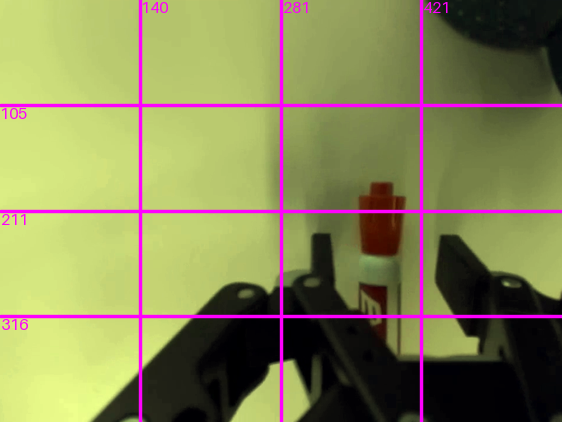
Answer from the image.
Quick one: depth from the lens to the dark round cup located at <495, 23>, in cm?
Estimated at 15.6 cm.

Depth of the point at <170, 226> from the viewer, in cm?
Estimated at 17.5 cm.

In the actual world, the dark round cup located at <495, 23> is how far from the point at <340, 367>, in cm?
I'd say 14.1 cm.

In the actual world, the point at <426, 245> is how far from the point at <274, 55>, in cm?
My estimate is 10.1 cm.

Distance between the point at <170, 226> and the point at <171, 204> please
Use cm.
Straight line: 0.9 cm.

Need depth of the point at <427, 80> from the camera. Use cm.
About 17.8 cm.

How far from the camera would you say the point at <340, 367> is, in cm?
Roughly 8.5 cm from the viewpoint.

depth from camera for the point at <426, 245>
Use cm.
18.1 cm, roughly.

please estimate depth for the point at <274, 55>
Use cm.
Maybe 17.4 cm.

